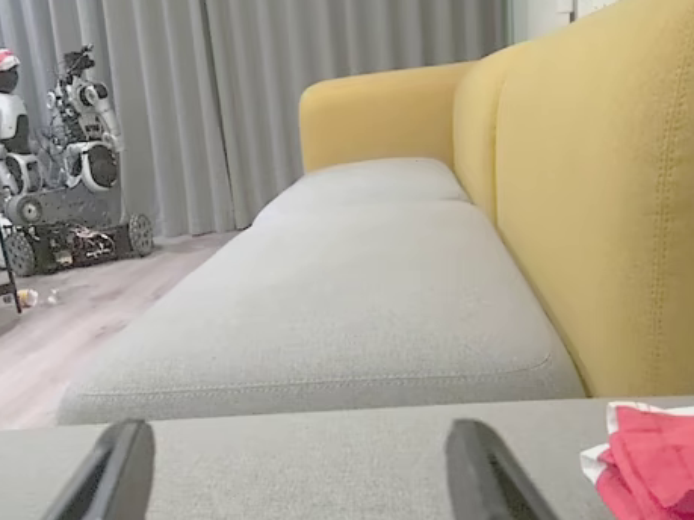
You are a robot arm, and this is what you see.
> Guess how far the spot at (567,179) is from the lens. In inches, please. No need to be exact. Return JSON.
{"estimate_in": 36}
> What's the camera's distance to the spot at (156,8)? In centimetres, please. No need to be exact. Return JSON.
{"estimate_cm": 381}
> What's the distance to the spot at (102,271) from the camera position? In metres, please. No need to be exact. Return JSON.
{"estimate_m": 3.23}
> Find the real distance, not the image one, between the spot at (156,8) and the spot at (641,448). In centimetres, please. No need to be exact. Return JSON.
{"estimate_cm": 388}
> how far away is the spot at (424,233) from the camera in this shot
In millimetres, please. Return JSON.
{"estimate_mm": 1310}
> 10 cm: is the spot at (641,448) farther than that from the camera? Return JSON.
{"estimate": true}
